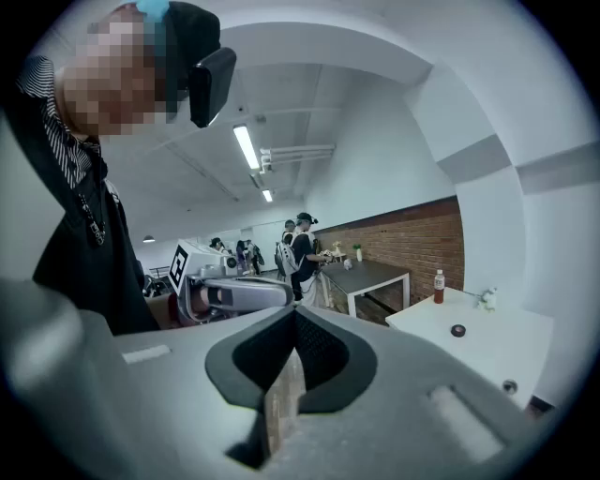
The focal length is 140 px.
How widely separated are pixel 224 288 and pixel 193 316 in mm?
77

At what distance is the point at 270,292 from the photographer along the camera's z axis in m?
0.146

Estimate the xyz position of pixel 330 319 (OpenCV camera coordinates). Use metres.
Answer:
(0.021, 0.054, 0.090)

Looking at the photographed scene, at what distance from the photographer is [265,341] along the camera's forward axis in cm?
7.0

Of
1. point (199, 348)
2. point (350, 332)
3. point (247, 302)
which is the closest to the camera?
point (199, 348)

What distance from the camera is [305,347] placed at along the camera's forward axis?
89 millimetres

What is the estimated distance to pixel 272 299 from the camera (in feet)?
0.480

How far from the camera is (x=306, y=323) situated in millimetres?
90

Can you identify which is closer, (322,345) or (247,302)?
(322,345)

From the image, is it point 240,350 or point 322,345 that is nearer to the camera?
point 240,350

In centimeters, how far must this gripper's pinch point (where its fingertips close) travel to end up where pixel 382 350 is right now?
7.1

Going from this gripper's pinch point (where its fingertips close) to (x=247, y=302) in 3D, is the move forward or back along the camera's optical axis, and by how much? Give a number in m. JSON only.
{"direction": "forward", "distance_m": 0.041}

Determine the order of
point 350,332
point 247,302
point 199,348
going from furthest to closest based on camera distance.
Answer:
point 247,302 → point 350,332 → point 199,348

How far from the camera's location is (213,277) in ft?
0.584

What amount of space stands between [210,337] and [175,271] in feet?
0.674

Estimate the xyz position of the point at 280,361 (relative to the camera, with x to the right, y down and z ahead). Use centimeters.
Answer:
(-1.4, 8.5, 8.2)

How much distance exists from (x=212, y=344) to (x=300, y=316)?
6.1cm

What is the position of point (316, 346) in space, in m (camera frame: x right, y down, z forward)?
(0.011, 0.069, 0.080)

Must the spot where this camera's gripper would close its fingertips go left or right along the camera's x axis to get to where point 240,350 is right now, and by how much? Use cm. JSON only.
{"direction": "left", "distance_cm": 2.0}

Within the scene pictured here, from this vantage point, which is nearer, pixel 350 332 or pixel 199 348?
pixel 199 348

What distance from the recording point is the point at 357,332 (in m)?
0.071

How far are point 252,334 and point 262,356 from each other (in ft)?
0.066

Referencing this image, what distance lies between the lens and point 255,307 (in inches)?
5.77

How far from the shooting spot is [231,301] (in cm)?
15.0

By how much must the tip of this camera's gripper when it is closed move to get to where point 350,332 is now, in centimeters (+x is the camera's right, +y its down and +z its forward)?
(3.6, 0.0, -3.5)

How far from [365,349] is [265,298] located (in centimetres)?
11.5

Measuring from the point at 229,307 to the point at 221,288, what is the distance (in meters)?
0.025
